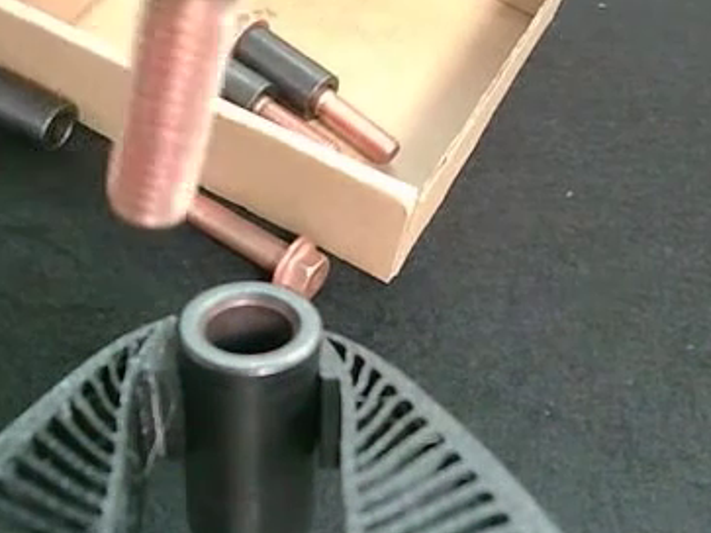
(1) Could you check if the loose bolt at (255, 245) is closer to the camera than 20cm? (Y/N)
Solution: N
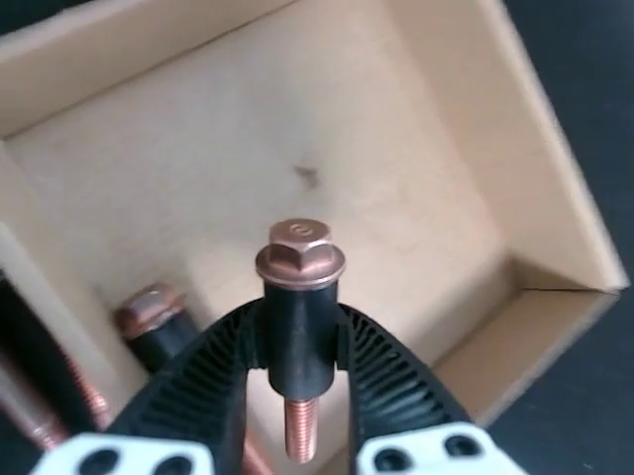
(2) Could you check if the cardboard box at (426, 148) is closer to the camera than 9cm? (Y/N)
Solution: N
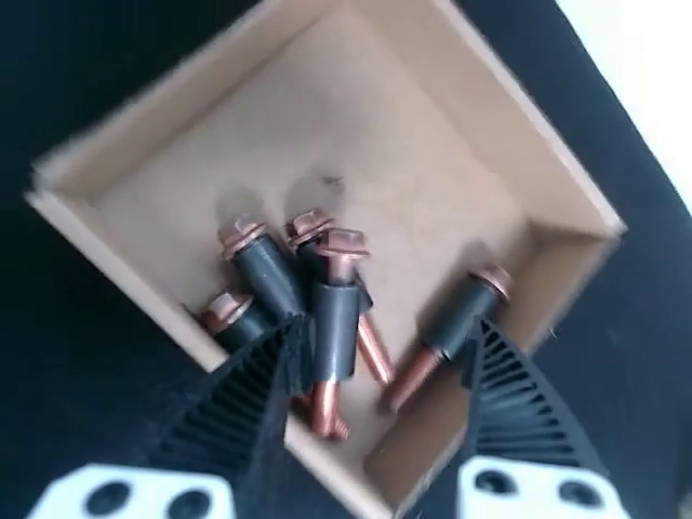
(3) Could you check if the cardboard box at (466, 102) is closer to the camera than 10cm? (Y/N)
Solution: N
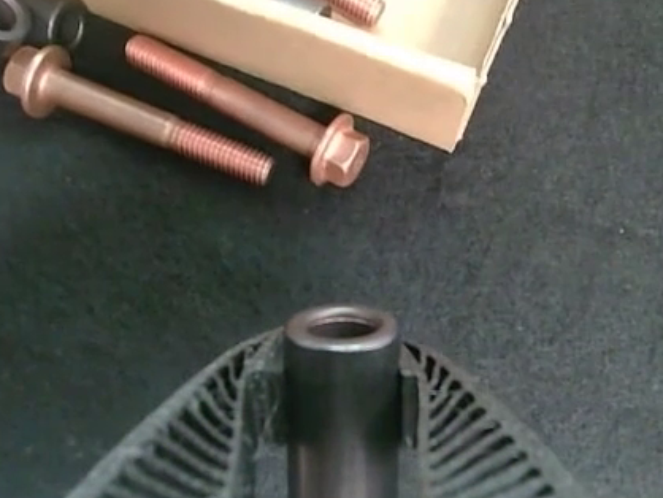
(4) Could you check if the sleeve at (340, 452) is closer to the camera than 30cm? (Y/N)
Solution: Y
